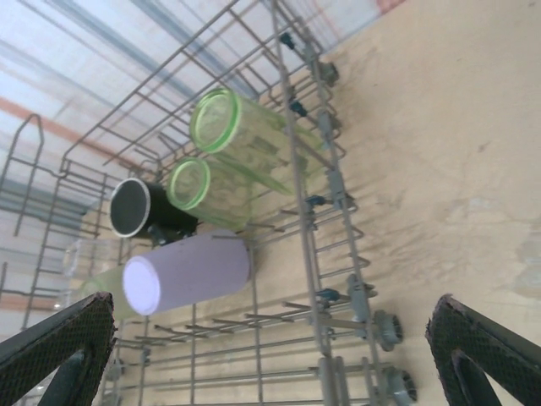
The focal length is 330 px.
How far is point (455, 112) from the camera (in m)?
0.351
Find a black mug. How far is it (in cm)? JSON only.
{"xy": [141, 213], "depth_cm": 42.2}
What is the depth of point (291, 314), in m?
0.375
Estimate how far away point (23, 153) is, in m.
0.721
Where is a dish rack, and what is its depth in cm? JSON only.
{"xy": [299, 92], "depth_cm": 50.5}
